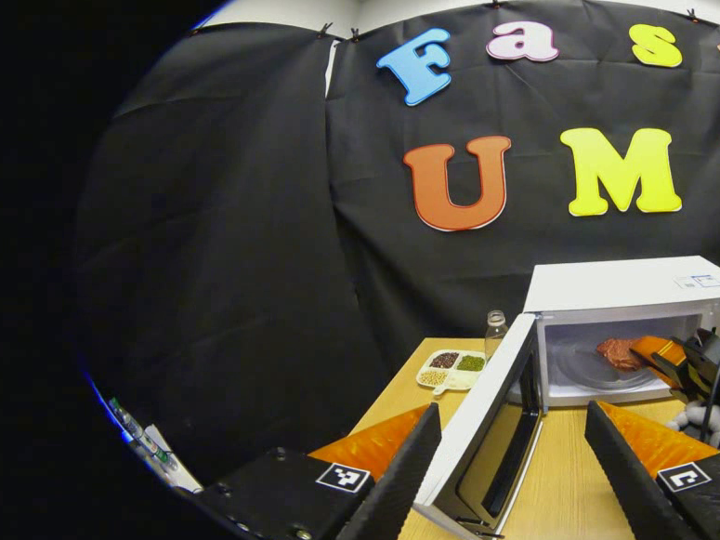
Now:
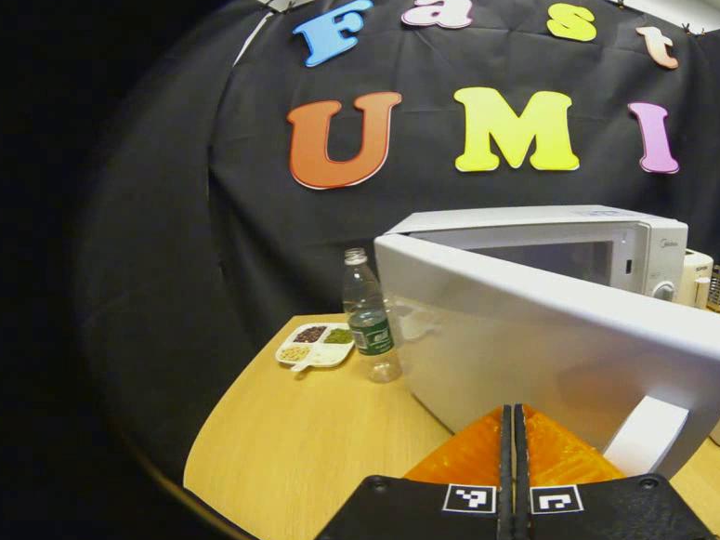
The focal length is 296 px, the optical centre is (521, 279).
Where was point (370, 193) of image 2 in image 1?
[493, 235]
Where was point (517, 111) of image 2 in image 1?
[621, 153]
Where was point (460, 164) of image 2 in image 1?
[573, 209]
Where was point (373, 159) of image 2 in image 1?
[494, 204]
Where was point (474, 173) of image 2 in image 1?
[586, 217]
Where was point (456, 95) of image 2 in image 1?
[562, 137]
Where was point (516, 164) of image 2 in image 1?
[623, 207]
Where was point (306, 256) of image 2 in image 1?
[436, 289]
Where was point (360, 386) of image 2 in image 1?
hidden
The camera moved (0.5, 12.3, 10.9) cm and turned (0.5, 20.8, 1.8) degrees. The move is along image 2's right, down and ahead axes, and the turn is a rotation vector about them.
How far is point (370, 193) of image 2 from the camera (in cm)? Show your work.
In image 1: (493, 235)
Lens distortion: too large to triangulate
Estimated depth ~ 66.9 cm
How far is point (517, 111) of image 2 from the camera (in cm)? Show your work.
In image 1: (621, 153)
Lens distortion: too large to triangulate
Estimated depth ~ 75.5 cm
